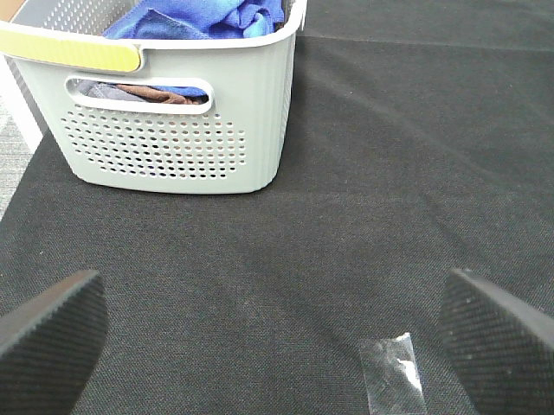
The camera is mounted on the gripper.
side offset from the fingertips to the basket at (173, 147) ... left by 0.091 m
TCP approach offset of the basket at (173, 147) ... 0.288 m
